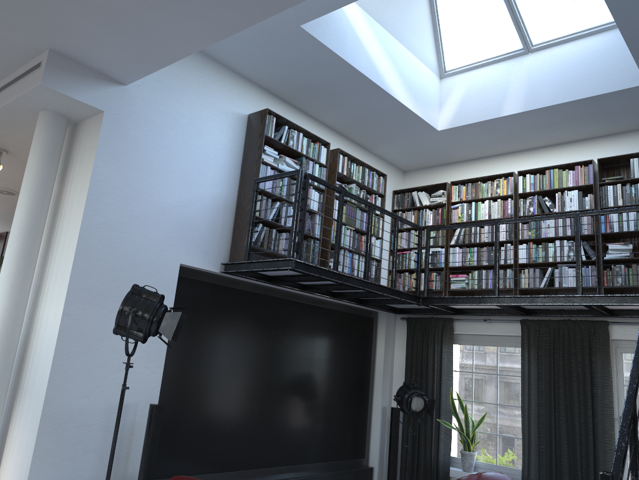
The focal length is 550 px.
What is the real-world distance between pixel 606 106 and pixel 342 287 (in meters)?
3.35

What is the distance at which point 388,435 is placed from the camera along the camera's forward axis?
724 centimetres

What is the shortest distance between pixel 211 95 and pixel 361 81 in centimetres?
154

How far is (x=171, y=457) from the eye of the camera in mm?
4909

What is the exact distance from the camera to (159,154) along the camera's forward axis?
4994mm

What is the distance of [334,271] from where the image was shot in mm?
5224

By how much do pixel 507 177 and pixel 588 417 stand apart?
289cm

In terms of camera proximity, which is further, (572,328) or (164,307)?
(572,328)

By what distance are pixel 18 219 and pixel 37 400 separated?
4.71 feet

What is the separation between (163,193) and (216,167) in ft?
2.28

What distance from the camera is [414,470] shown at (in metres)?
6.85

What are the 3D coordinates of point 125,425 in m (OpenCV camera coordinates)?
(-1.57, 1.69, 4.49)

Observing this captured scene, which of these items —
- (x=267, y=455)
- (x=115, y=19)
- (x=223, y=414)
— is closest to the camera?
(x=115, y=19)

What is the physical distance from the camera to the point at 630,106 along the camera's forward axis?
575cm

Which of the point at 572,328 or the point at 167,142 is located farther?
the point at 572,328

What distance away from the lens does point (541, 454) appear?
592cm

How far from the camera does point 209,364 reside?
5.32 metres

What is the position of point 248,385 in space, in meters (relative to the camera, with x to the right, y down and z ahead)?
(-0.73, 1.72, 5.67)

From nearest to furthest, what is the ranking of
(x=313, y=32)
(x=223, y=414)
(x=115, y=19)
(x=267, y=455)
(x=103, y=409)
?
(x=115, y=19), (x=103, y=409), (x=313, y=32), (x=223, y=414), (x=267, y=455)

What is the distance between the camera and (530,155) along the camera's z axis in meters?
7.00

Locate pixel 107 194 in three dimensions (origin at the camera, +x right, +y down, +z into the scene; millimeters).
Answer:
(-1752, -196, 4574)

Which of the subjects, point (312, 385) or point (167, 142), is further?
point (312, 385)

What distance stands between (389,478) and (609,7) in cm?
568
